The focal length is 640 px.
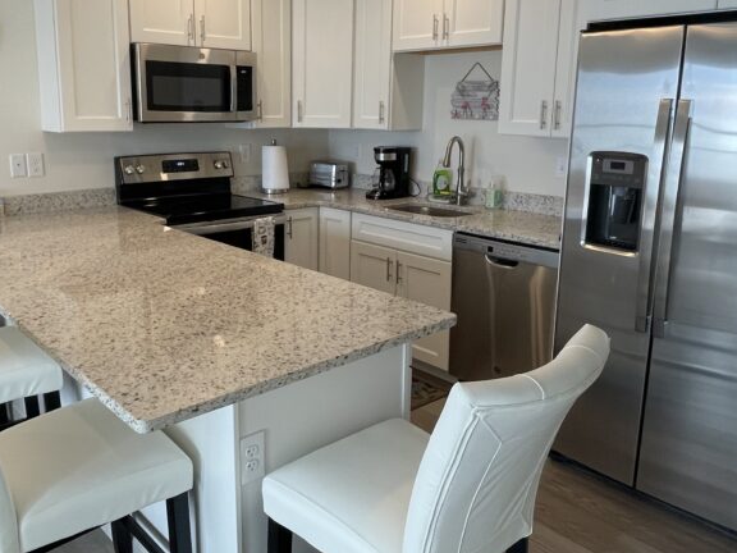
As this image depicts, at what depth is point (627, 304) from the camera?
2.43 m

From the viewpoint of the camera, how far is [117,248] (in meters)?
2.49

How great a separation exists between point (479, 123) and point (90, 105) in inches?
85.7

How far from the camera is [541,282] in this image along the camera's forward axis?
2892 millimetres

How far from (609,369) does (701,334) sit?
14.6 inches

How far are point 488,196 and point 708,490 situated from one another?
188 centimetres

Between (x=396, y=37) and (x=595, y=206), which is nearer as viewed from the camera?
(x=595, y=206)

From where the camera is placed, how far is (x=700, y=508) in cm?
244

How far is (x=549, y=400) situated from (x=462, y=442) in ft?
0.57

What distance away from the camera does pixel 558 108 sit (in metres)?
2.98

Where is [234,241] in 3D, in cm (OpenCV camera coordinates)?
(-76, -21, 350)

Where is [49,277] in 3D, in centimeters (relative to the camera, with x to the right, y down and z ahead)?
(-107, 0, 206)

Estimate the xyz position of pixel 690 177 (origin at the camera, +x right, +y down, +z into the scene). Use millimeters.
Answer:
(1079, -344, 2196)

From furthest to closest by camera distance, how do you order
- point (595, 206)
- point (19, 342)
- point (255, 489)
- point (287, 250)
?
point (287, 250)
point (595, 206)
point (19, 342)
point (255, 489)

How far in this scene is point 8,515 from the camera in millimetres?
1303

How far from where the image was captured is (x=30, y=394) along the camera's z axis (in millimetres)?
1961

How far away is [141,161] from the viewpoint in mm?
3597

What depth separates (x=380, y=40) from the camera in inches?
145

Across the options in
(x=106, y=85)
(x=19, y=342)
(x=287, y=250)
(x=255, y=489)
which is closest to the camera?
(x=255, y=489)

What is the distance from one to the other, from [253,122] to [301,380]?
2.70m

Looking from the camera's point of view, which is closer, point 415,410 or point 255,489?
point 255,489

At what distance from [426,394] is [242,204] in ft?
4.93

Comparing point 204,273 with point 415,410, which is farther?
point 415,410
